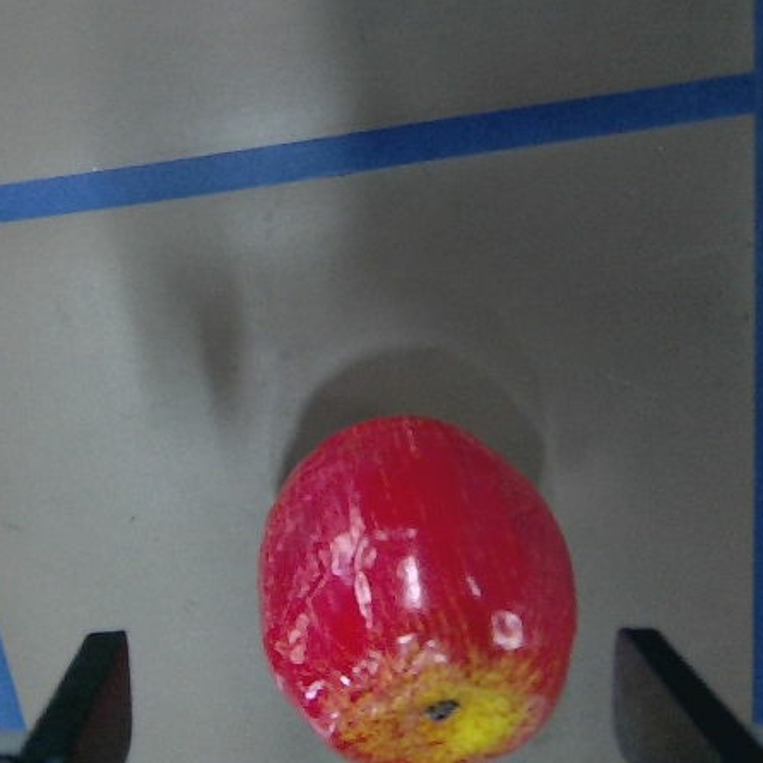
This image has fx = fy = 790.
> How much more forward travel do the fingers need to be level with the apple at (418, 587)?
About 10 millimetres, forward only.
